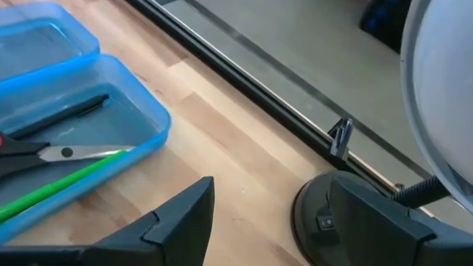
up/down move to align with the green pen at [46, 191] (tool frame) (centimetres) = 7.0 down
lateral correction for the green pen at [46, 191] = left
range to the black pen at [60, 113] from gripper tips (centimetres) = 29.8
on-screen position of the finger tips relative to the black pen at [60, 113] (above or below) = below
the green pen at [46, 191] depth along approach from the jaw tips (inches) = 4.6
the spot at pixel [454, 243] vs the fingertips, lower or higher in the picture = lower
